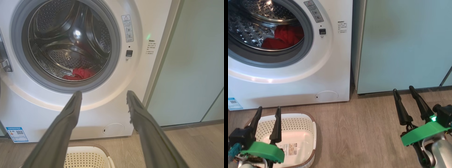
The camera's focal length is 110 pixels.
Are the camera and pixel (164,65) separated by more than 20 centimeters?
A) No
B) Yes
B) Yes
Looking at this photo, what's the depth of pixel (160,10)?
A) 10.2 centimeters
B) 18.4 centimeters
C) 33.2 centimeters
C) 33.2 centimeters
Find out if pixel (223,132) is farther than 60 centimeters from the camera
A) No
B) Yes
B) Yes
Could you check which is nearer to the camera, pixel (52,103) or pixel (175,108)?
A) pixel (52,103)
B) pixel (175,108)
A) pixel (52,103)
